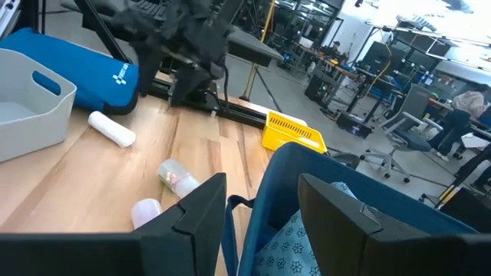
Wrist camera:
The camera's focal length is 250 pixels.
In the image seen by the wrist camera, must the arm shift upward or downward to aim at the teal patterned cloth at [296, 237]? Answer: down
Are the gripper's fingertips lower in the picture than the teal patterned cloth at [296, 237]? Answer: no
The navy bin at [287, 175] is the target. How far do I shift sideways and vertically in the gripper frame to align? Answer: 48 millimeters right / 109 millimeters down
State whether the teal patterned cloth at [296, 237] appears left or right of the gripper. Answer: right
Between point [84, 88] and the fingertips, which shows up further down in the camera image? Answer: the fingertips
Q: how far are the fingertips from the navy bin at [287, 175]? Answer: 239 millimeters
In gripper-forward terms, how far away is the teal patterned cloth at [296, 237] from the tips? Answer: 95 millimeters
